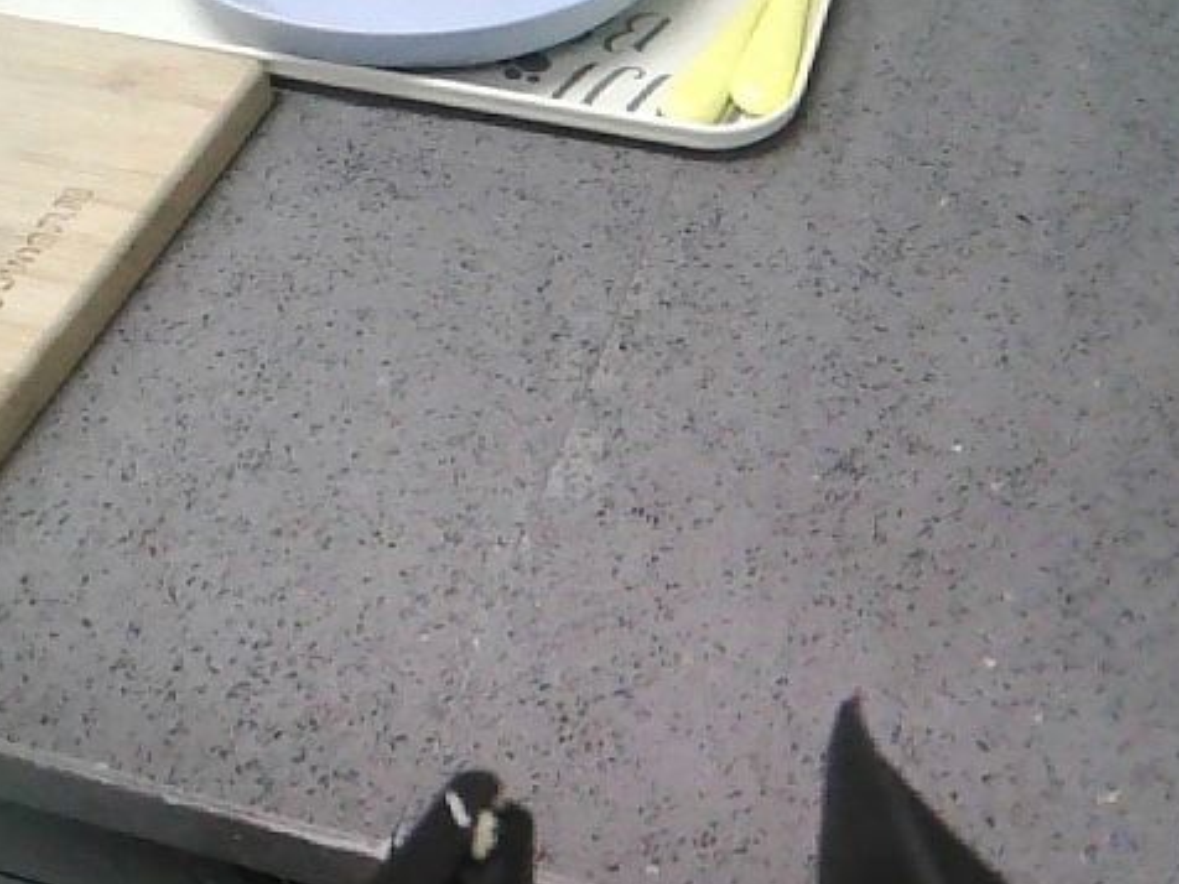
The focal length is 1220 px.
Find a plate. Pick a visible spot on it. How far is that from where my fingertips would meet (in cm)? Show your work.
Where the fingertips would meet: pixel (677, 853), depth ≈ 11.7 cm
Plate: pixel (382, 33), depth ≈ 43.2 cm
Ahead = object depth - fingertip depth = 43.2 - 11.7 = 31.5 cm
Right of the fingertips ≈ -9.6 cm
Down from the fingertips ≈ -20.3 cm
Total distance = sqrt(ahead^2 + right^2 + down^2) = sqrt(31.5^2 + (-9.6)^2 + (-20.3)^2) = 38.7 cm
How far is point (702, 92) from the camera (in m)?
0.45
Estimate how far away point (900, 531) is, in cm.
34.7
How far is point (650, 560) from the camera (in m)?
0.34
